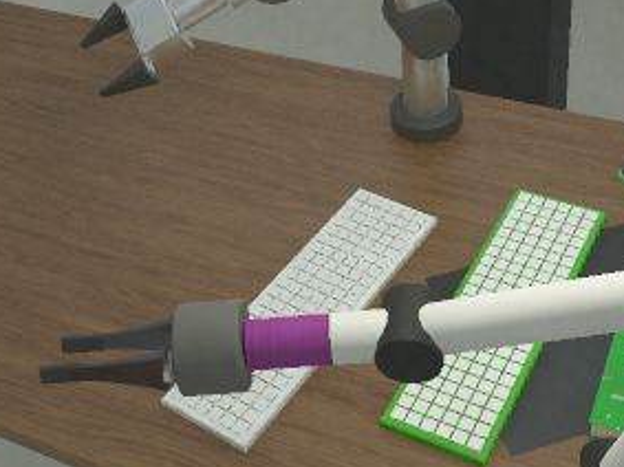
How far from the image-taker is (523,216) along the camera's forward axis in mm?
1432

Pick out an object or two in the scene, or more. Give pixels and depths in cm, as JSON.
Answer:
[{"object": "keyboard", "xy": [314, 285], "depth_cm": 138.5}]

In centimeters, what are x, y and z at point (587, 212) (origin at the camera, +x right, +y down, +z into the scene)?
(37.6, -3.0, 142.4)

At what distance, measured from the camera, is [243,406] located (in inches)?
49.57

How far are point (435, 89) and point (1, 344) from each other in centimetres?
71.0

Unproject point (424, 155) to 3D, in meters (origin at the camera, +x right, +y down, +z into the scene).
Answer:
(0.170, -0.119, 1.574)

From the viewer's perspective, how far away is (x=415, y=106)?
5.164 ft

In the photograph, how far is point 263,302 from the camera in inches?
54.07

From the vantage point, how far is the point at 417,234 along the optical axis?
4.708 ft

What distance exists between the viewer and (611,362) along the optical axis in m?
1.233

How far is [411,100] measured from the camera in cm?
157.0

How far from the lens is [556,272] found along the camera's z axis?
1.354m
